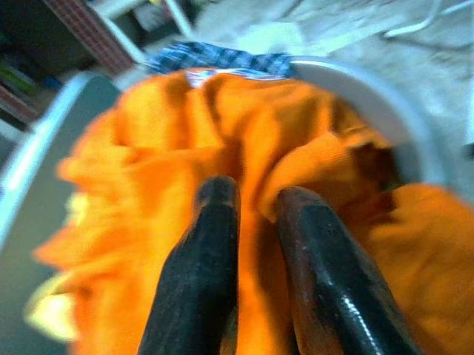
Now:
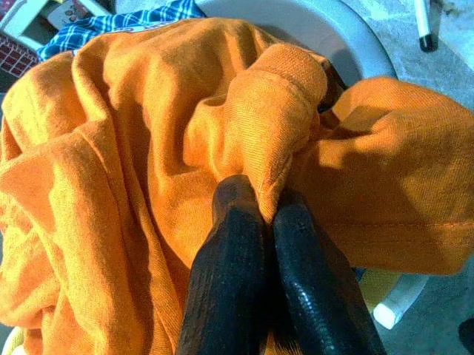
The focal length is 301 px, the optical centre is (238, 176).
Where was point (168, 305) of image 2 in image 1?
hidden
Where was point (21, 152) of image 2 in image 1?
[130, 140]
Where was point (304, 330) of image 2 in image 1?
on the gripper
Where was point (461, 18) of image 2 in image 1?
out of view
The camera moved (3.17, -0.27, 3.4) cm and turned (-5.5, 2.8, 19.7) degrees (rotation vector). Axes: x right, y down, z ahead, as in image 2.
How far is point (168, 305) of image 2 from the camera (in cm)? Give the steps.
Match in image 1: hidden, so can't triangulate
Depth ≈ 10.3 cm
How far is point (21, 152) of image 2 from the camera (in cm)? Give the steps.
Match in image 1: (130, 140)
Lens distortion: small
Corrected for the turn = (130, 140) rotated by (5.5, -2.8, -19.7) degrees = (101, 152)
Shift in x = 101 - 21 = 80 px
Pixels from centre = 101 - 238 = -137 px
Depth = (focal length × move right - pixels from centre × move ahead) / shift = (301 × 3.17 - (-137) × 3.4) / 80 = (954.17 - (-465.8)) / 80 = 1419.97 / 80 = 17.7 cm
